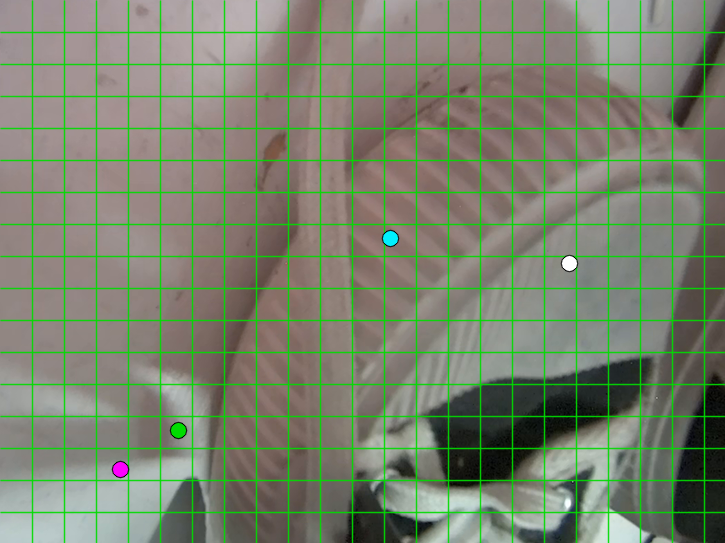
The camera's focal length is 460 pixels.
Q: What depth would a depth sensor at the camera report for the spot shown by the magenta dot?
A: About 9.2 centimetres.
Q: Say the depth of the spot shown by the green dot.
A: About 9.7 centimetres.
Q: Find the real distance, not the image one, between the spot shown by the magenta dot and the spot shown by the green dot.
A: About 1.4 centimetres.
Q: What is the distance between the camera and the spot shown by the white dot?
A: About 8.9 centimetres.
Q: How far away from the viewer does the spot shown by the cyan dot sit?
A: About 7.8 centimetres.
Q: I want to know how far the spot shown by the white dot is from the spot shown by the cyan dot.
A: About 3.2 centimetres.
